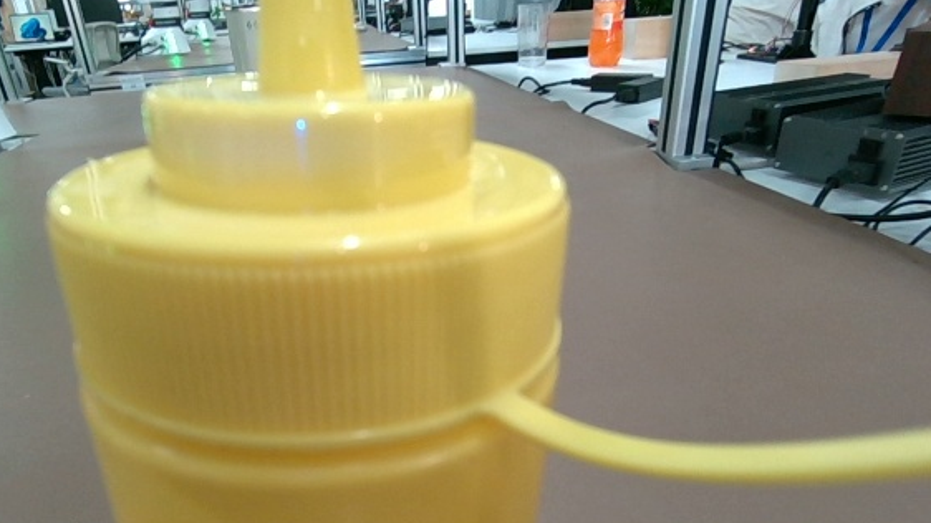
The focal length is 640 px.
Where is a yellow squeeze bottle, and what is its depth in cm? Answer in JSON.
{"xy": [307, 282], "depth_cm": 6.2}
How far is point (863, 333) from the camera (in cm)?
35.6
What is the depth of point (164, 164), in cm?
7.1
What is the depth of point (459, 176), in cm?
7.4
